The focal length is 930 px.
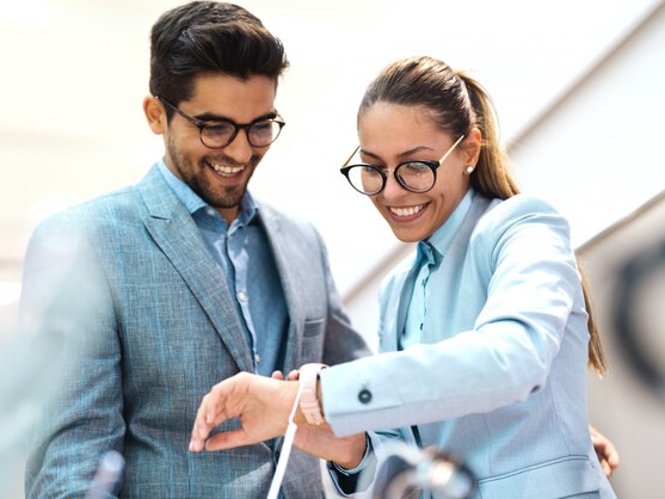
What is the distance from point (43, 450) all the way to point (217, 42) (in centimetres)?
72

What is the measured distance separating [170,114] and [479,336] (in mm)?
835

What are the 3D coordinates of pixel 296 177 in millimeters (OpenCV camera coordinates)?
(-131, -264, 3407)

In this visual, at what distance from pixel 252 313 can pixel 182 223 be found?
0.63 ft

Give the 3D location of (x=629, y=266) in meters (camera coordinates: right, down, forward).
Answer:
(0.57, 0.03, 1.76)

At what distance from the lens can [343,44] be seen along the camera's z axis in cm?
287

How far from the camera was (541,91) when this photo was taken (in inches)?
82.2

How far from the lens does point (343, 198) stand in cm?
328

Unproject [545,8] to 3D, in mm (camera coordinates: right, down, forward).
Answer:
(517, -586, 2258)

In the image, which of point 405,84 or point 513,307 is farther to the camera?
point 405,84

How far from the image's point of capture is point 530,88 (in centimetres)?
215

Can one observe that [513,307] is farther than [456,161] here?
No

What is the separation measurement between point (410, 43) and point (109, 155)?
1244mm

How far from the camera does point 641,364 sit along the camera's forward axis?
1.73m

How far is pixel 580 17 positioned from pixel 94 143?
190 centimetres

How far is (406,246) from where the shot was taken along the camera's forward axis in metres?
2.84

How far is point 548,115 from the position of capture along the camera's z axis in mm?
2084

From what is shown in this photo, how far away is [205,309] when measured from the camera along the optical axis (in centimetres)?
149

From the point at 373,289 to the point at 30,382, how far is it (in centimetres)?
196

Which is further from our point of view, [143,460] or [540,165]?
[540,165]

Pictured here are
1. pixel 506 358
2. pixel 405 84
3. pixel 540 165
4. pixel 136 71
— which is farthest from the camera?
pixel 136 71

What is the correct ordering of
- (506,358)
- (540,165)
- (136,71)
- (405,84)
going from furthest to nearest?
(136,71) > (540,165) > (405,84) > (506,358)

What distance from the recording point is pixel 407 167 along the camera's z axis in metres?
1.33
